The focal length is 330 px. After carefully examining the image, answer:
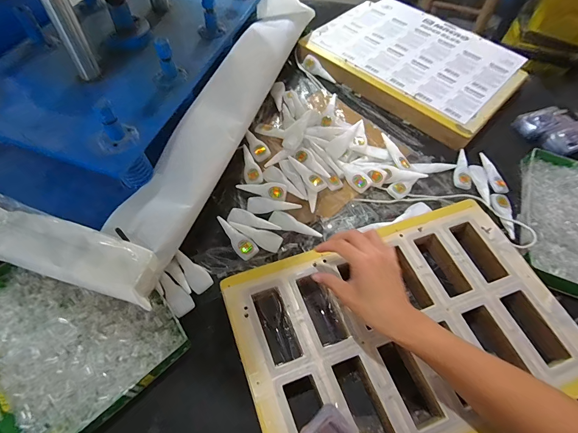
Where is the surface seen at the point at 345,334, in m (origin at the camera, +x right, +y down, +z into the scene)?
(0.071, 0.148, 0.410)

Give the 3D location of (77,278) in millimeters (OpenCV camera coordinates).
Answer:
(-261, 77, 386)

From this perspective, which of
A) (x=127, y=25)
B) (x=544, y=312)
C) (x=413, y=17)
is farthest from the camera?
(x=413, y=17)

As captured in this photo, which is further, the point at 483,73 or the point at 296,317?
the point at 483,73

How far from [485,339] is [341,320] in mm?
205

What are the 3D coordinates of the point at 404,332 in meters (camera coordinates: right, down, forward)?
(0.120, 0.122, 0.344)

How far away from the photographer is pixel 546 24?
1.95 m

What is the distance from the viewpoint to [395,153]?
1.945 ft

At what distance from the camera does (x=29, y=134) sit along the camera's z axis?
0.39 metres

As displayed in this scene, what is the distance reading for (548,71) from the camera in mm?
1996

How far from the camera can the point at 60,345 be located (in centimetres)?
38.7

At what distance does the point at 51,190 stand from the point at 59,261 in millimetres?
102

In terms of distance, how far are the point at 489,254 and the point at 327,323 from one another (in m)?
0.27

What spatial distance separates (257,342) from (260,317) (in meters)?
0.03

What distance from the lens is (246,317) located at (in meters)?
0.41

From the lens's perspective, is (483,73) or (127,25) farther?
(483,73)

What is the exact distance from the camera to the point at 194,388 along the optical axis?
39.2 centimetres

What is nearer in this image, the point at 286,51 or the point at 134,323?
the point at 134,323

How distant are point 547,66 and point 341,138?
83.08 inches

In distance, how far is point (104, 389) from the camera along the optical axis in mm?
371

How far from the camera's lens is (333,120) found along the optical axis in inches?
24.41

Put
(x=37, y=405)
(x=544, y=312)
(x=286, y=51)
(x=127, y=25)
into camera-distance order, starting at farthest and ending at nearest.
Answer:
(x=286, y=51) > (x=127, y=25) > (x=544, y=312) > (x=37, y=405)

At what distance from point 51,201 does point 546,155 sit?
2.621ft
